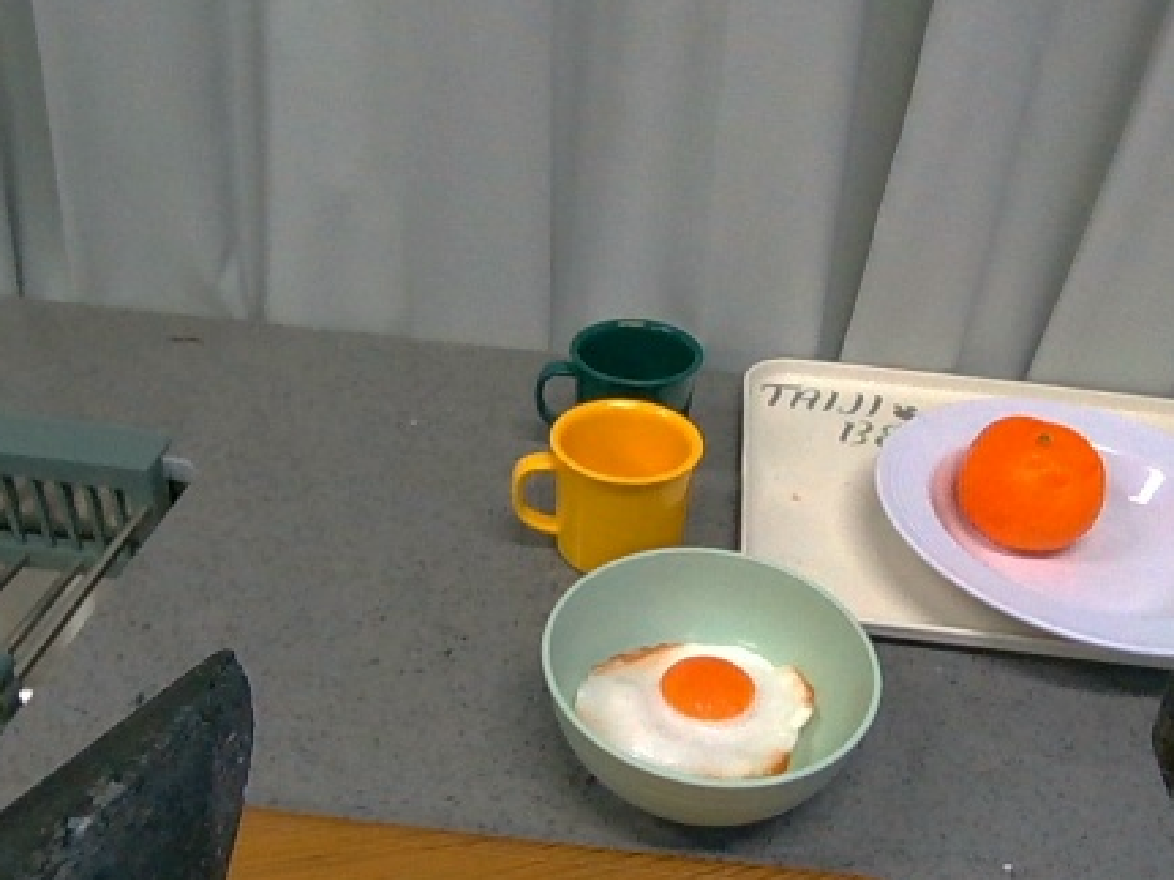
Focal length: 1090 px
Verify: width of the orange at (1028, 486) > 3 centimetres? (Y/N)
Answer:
Y
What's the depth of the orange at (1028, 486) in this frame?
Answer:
55.3 centimetres
